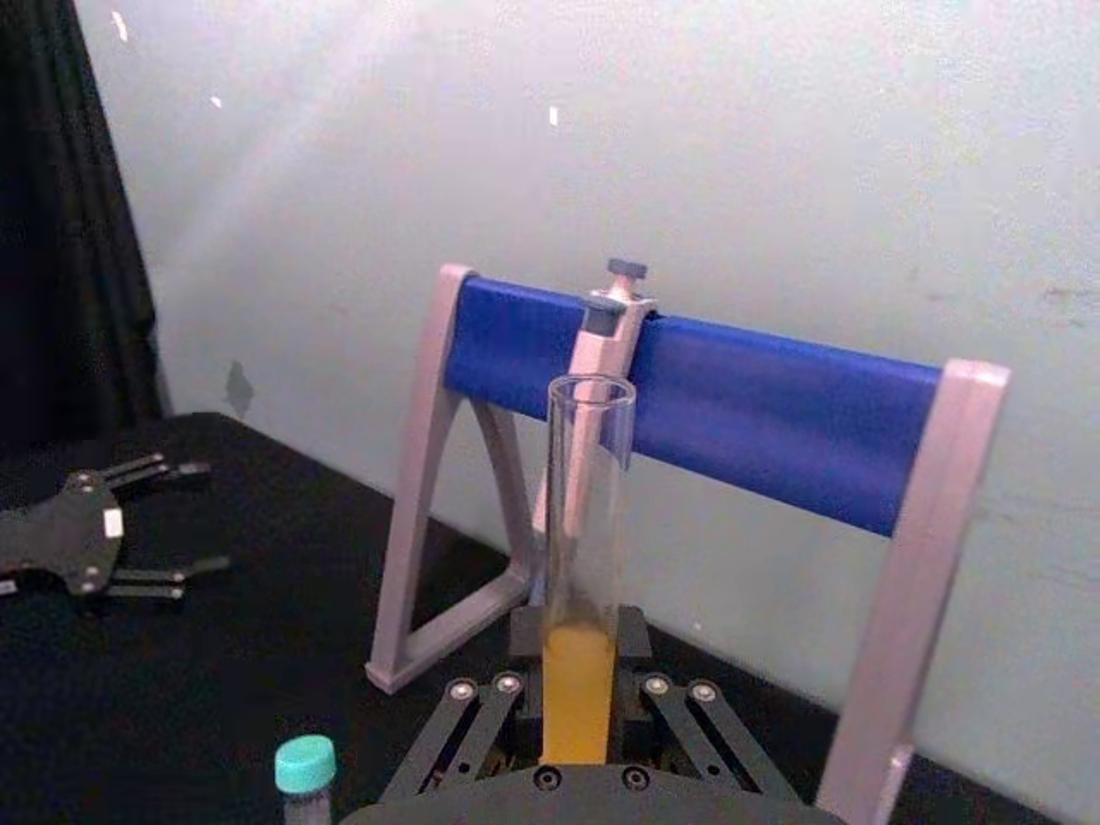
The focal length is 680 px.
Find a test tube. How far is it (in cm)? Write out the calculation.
Location: (574, 714)
Opposite edges: (549, 568), (620, 570)
Apparent span = √((620 - 549)² + (570 - 568)²) = 71 px
True span ≈ 1.4 cm
Distance = focal length × true span / apparent span = 680 × 1.4 / 71 = 13.4 cm
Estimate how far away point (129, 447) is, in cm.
78.5
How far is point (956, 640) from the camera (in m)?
0.39
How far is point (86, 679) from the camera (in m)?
0.45
